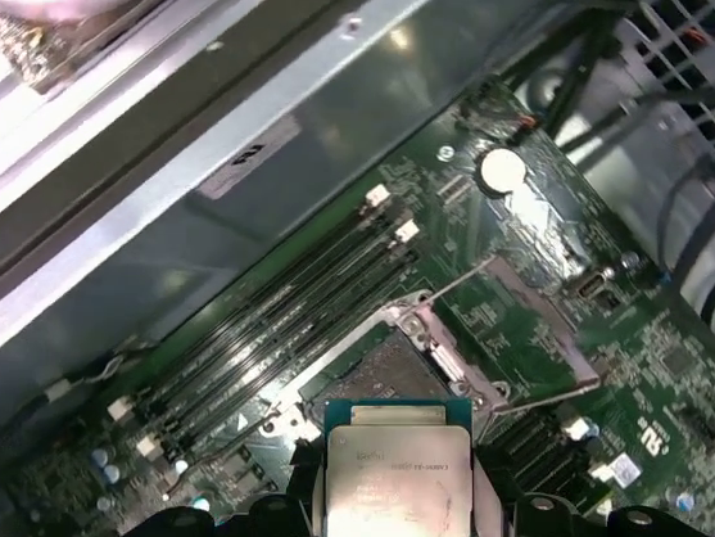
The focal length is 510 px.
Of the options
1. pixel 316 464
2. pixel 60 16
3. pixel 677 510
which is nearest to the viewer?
pixel 316 464

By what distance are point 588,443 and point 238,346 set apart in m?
0.163

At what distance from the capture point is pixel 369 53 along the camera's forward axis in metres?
0.097

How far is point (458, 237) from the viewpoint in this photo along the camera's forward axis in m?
0.241

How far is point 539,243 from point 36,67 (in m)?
0.269

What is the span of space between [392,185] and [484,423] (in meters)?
0.119

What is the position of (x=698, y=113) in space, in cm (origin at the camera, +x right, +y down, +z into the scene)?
(16.4, -7.5, 23.9)

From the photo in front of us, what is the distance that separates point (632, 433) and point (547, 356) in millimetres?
55

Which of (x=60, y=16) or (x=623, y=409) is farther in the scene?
(x=60, y=16)

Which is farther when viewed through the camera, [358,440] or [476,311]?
[476,311]

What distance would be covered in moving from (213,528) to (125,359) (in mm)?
149

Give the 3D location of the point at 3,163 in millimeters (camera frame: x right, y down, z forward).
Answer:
(-186, -55, 268)

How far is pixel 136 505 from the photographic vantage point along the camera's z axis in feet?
0.786

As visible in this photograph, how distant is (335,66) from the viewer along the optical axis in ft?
0.307

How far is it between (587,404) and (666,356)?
0.145ft

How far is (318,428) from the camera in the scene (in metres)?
0.236

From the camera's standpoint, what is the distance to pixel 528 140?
0.242m

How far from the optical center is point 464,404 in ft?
0.518

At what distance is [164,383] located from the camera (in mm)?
239

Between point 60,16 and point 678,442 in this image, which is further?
point 60,16

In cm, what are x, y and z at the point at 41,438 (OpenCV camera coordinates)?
(-14.6, 7.9, 23.5)

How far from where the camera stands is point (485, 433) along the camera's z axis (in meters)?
0.236

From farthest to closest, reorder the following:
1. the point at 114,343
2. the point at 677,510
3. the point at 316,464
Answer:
the point at 677,510 → the point at 114,343 → the point at 316,464
